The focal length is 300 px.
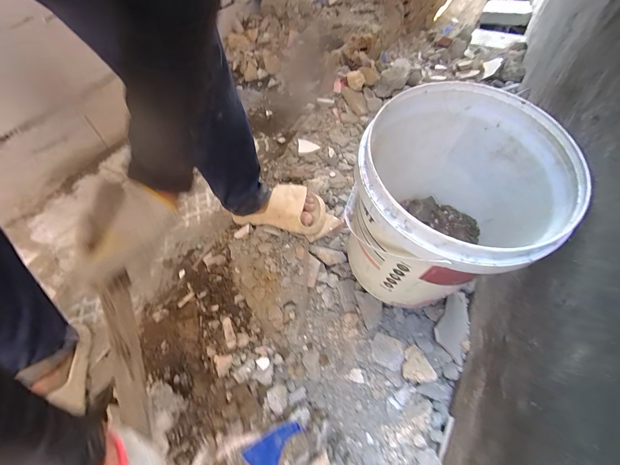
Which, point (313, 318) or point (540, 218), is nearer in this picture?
point (540, 218)

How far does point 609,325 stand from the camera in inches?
11.29

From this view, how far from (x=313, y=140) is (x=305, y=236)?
360mm

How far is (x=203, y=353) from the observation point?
710 millimetres

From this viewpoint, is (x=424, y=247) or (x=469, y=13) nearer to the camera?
(x=424, y=247)

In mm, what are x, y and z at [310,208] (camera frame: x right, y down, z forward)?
(2, -60, 752)

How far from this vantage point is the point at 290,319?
2.385 ft

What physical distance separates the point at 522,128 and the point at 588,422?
435 mm

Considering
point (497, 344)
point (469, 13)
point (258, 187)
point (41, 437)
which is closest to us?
point (41, 437)

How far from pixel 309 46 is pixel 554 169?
109.2cm

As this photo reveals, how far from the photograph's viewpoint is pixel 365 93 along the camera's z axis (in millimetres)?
1024

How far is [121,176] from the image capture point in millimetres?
1009

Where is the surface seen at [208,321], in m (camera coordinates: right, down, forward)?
(-0.242, 0.213, 0.709)

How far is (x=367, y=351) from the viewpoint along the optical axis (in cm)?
66.7

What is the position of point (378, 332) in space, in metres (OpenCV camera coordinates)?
(0.155, 0.225, 0.672)

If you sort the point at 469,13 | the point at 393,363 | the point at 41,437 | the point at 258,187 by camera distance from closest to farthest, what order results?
1. the point at 41,437
2. the point at 393,363
3. the point at 258,187
4. the point at 469,13

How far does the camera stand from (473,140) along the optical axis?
0.558m

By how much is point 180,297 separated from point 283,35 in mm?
1158

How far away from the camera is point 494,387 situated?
45.3 centimetres

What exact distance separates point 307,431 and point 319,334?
0.199 m

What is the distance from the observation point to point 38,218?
34.95 inches

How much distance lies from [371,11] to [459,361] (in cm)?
135.3

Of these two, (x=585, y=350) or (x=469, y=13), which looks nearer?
(x=585, y=350)
